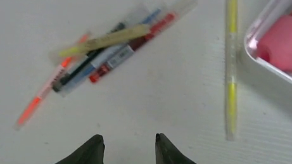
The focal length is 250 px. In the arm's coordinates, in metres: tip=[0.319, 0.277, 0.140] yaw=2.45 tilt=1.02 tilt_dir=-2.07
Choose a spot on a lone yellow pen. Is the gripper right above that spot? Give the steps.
Lone yellow pen: at (231, 60)
Spot straight below the gripper: (168, 137)
Error right in the picture: about 0.065 m
Error up in the picture: about 0.072 m
Picture right, in the arm's axes = (cos(yaw), sin(yaw)) = (cos(2.45), sin(2.45)) = (-0.770, 0.638)
Picture up, in the arm's axes = (-sin(yaw), cos(yaw)) = (-0.638, -0.770)
Move = error right * picture right + error up * picture up = 0.065 * (-0.770, 0.638) + 0.072 * (-0.638, -0.770) = (-0.096, -0.014) m
New position = tip + move = (0.319, 0.277) + (-0.096, -0.014) = (0.223, 0.263) m
Length of the move = sqrt((-0.096)^2 + (-0.014)^2) = 0.097 m
Lined up (within 0.02 m)? 0.097 >= 0.02, so no
